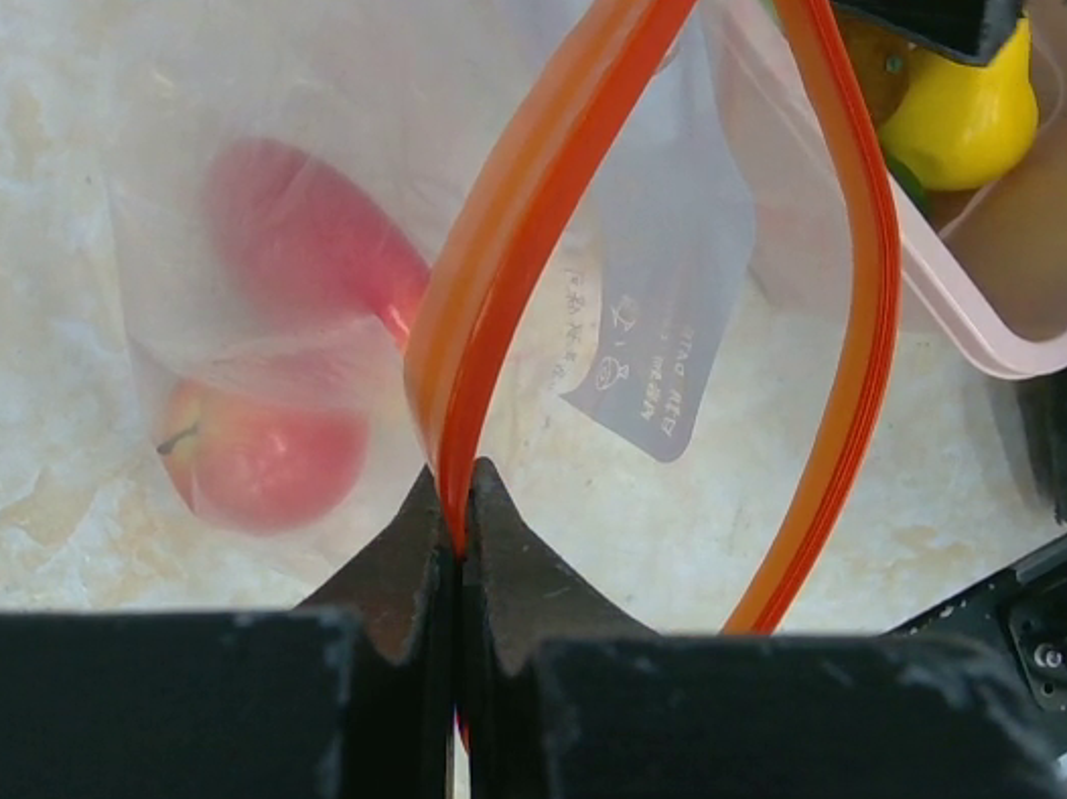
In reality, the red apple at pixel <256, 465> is 2.3 inches wide.
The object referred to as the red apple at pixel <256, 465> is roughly 3.4 inches long.
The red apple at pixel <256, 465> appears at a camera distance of 13.9 inches.
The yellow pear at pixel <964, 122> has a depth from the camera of 13.8 inches.
